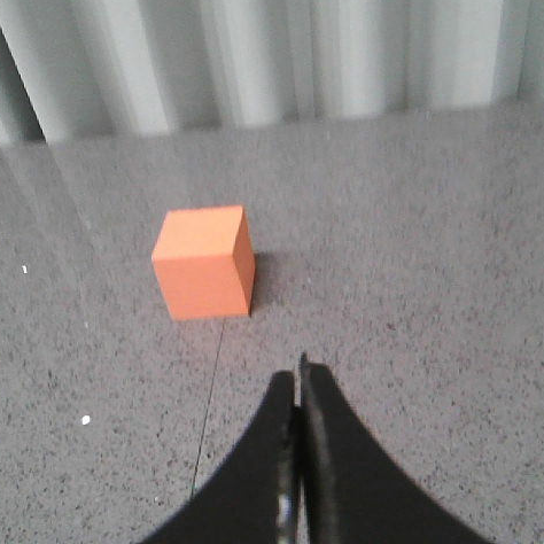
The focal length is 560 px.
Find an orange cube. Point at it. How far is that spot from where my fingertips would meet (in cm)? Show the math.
Where the fingertips would meet: at (305, 410), depth: about 11.7 cm
Orange cube: at (201, 256), depth: about 39.4 cm
Ahead = object depth - fingertip depth = 39.4 - 11.7 = 27.7 cm
Right of the fingertips: about -6.6 cm
Down from the fingertips: about -3.1 cm
Total distance = sqrt(ahead^2 + right^2 + down^2) = sqrt(27.7^2 + (-6.6)^2 + (-3.1)^2) = 28.6 cm
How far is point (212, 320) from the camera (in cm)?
42.9
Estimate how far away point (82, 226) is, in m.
0.55
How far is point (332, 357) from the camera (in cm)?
38.7
